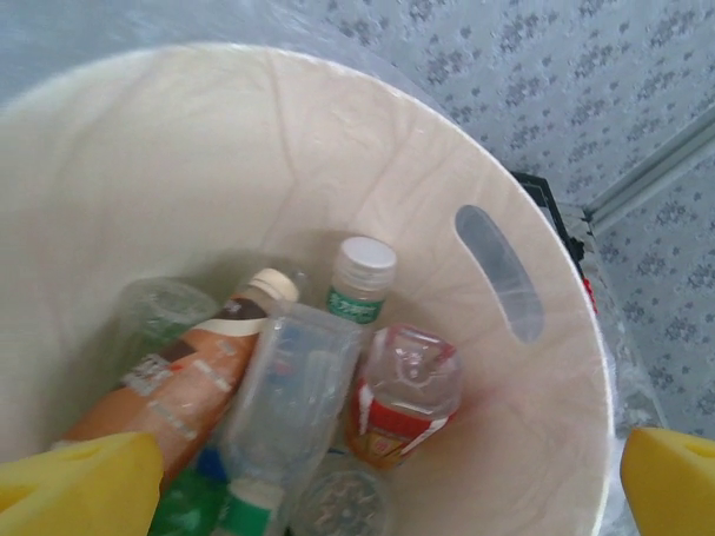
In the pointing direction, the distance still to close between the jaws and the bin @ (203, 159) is 18.9 cm.
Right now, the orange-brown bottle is 19.4 cm from the gripper tips.
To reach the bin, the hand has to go left.
